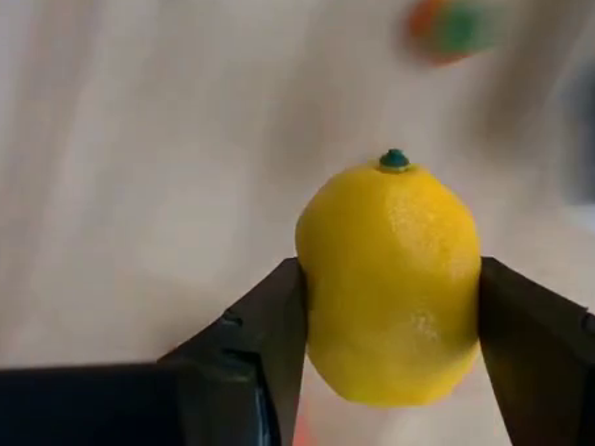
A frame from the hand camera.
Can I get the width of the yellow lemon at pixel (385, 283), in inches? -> 1.5
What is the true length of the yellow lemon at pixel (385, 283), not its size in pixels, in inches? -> 2.2
